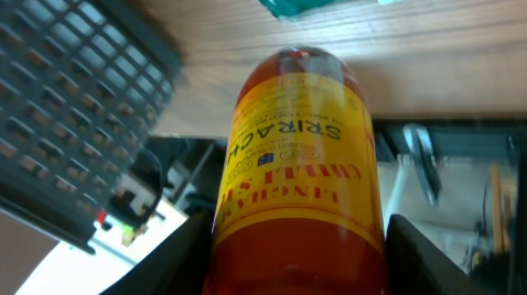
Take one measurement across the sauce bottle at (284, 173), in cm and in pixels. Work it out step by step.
Actual size ≈ 4.2 cm
Edges: (224, 173), (376, 173)
Size in the image = 376 − 224 = 152 px
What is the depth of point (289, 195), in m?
0.081
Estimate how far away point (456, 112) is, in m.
0.386
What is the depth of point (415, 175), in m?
0.451
